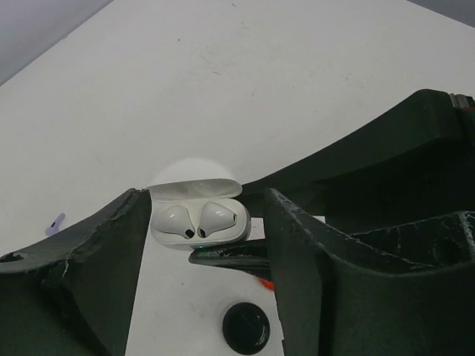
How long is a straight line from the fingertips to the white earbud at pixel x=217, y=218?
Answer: Around 13 millimeters.
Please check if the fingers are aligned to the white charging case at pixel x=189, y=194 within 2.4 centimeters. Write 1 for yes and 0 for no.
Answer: 1
